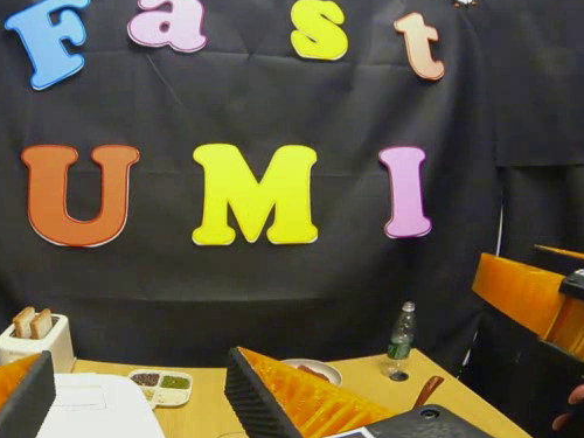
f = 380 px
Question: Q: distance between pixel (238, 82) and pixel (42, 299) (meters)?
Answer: 0.796 m

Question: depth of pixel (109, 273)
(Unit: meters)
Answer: 0.792 m

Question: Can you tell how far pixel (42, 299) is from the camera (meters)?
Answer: 0.735 m

